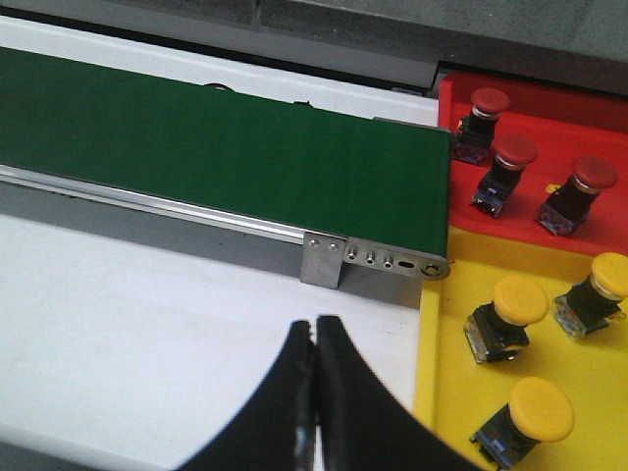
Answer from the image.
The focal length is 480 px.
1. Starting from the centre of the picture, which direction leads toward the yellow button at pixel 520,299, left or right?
right
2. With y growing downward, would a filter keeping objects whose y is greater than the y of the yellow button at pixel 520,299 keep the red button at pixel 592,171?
no
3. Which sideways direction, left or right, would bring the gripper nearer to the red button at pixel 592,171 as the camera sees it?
right
